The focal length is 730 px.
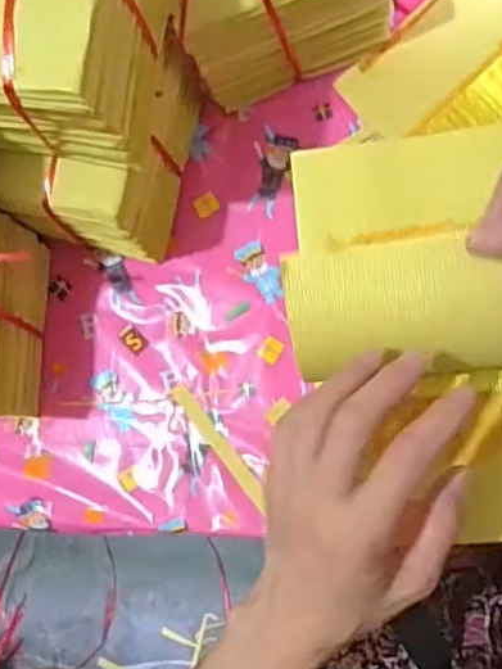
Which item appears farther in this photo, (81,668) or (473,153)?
(81,668)

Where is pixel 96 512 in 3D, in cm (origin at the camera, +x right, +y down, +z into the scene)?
(-14.0, 16.4, 66.2)

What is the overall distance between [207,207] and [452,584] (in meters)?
0.393

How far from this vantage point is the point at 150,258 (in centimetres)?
66.4

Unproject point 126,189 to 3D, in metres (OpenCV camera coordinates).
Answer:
(-0.092, -0.106, 0.561)

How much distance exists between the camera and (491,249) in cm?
32.4

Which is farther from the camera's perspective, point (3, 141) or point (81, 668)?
point (81, 668)

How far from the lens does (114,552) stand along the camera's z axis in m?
1.411

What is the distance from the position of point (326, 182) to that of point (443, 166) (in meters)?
0.067

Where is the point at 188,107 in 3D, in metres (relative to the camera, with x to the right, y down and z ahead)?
(-0.053, -0.196, 0.658)

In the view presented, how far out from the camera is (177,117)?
25.27 inches

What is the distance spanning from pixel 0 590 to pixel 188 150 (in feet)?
3.671

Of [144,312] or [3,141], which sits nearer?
[3,141]

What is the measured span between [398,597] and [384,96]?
0.481 metres

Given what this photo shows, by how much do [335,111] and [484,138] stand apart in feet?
0.892

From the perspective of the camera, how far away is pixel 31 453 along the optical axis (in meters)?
0.677

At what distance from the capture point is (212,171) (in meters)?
0.680

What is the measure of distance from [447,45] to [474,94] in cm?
4.9

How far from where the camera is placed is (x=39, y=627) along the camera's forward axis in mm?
1409

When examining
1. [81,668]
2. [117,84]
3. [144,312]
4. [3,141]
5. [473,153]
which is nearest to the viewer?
[473,153]

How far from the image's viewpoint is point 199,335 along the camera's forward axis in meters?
0.664

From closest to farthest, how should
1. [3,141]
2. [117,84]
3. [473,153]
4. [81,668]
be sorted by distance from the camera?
[473,153], [117,84], [3,141], [81,668]

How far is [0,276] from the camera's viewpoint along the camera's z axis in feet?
1.953
